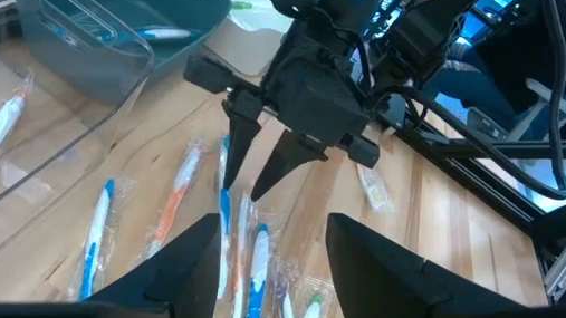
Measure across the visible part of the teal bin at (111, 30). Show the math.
Real size ≈ 20.4 cm
Edge pixels: (22, 30), (212, 30)
Size in pixels = 212 - 22 = 190 px
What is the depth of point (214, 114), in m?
0.42
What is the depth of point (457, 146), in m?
0.57
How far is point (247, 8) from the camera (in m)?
0.51
